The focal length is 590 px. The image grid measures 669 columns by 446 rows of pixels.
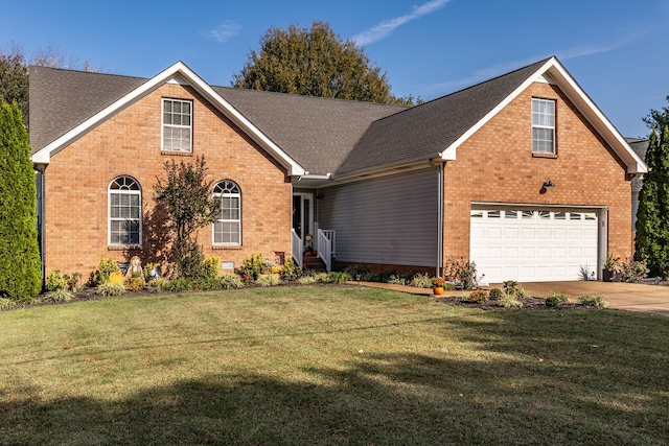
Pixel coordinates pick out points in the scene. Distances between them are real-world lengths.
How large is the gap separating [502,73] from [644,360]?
13.2 metres

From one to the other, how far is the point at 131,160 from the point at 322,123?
8.78 m

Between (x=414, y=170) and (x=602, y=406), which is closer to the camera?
(x=602, y=406)

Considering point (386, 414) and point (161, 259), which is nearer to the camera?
point (386, 414)

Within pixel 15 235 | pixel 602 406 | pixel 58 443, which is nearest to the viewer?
pixel 58 443

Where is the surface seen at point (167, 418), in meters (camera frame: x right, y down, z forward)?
(-1.49, 1.75, 5.31)

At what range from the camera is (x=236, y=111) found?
17.5m

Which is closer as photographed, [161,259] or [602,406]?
[602,406]

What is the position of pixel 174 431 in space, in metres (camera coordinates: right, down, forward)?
(-1.34, 1.74, 4.96)

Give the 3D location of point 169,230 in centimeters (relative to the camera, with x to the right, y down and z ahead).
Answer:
(-471, 21, 1702)

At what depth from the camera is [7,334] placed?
9609mm

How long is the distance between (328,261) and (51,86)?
1076cm

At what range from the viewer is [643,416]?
532 cm

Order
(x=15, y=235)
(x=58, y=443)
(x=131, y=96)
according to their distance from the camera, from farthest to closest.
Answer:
(x=131, y=96) → (x=15, y=235) → (x=58, y=443)

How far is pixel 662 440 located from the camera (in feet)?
15.5

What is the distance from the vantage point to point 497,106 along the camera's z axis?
16750mm

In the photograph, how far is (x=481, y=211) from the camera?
1708 centimetres

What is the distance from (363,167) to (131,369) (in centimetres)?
1284

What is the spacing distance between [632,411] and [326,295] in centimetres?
887

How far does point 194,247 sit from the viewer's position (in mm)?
16844

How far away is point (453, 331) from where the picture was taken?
9.44 meters

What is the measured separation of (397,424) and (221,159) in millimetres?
13769

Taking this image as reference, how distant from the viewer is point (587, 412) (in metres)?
5.44
